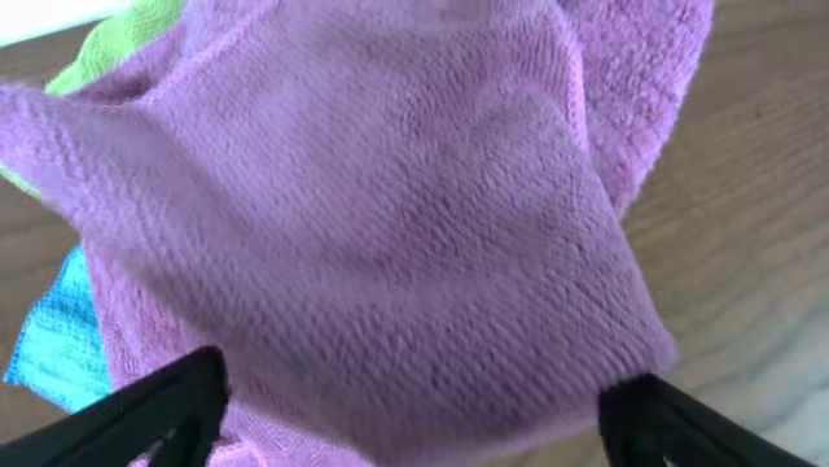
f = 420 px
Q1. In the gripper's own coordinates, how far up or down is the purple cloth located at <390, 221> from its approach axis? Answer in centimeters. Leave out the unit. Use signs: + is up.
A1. 3.2

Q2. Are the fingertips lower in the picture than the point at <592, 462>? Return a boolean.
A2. False

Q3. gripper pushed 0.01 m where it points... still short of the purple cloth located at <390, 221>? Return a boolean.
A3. True

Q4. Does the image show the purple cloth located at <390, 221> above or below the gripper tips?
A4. Above

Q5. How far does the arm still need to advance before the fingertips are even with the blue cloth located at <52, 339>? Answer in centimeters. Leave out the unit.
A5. 7.0

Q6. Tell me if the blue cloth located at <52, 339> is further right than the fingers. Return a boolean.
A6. False

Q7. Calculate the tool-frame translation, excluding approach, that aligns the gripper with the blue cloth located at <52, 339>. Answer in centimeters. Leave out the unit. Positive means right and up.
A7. (-15.4, -4.5)

